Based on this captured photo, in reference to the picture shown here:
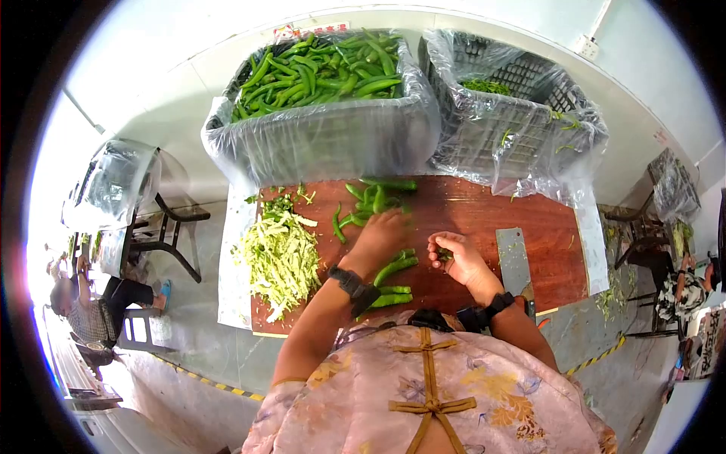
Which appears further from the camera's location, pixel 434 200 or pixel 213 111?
pixel 434 200

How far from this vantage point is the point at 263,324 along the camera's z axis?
1.593 feet

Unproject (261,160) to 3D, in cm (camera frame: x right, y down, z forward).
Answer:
(-26.8, -17.6, 43.7)

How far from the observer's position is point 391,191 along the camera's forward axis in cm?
57.1

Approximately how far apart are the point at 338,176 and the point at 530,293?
57.6cm

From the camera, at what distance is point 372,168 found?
534mm

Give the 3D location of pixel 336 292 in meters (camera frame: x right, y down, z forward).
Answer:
(-0.078, 0.086, 0.370)

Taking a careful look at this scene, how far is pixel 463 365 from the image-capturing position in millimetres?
223

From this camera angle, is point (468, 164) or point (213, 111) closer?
point (213, 111)

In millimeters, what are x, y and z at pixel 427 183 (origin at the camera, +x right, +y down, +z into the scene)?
(113, -148, 587)

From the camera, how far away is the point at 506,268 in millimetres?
531

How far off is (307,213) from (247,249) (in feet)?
0.576

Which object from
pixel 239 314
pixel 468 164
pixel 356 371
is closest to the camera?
pixel 356 371

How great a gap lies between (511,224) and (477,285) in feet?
0.976

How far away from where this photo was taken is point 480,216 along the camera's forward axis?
0.575 meters

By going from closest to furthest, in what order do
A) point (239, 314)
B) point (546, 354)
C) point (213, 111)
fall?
point (546, 354) → point (213, 111) → point (239, 314)

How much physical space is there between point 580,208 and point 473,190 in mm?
412

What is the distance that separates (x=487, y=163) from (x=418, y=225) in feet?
0.909

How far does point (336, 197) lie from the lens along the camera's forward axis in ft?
1.901

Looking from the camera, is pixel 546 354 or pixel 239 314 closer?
pixel 546 354

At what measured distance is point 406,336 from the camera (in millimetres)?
313

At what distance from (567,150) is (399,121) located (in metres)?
0.474

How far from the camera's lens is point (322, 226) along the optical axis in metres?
0.555
